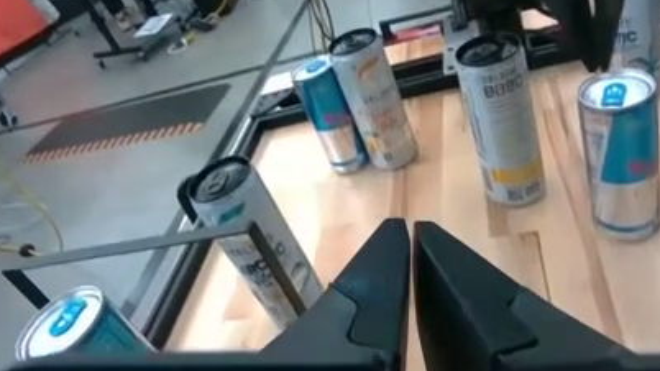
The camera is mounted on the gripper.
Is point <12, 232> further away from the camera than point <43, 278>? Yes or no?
Yes.

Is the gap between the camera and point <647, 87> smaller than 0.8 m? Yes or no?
Yes.

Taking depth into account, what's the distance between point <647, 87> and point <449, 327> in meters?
0.35 m.

